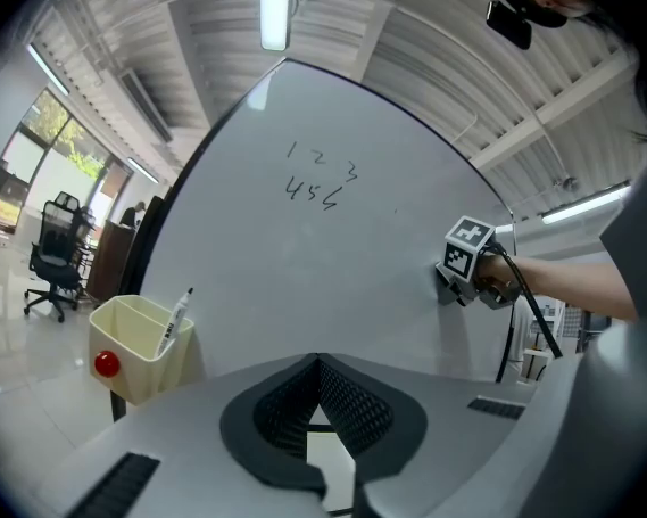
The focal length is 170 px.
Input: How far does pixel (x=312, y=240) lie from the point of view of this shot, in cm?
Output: ~28.2 cm
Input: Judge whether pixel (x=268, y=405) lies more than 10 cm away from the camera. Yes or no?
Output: no
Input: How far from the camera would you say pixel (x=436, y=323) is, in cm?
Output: ~34.1 cm
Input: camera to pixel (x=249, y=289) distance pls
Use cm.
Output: ~24.1 cm
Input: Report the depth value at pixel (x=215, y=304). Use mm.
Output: ~223 mm
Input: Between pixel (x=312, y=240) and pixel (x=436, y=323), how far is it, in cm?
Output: ~33.7 cm
